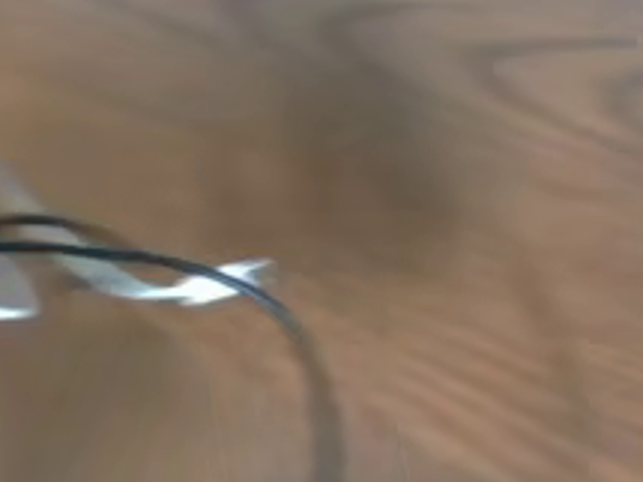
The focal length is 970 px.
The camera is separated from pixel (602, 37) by six hundred nine millimetres.
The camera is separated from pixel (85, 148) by seven hundred five millimetres.
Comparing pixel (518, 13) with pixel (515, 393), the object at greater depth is pixel (518, 13).
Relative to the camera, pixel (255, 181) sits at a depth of six hundred forty-two millimetres.
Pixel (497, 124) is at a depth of six hundred three millimetres.
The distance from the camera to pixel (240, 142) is six hundred sixty-two millimetres.
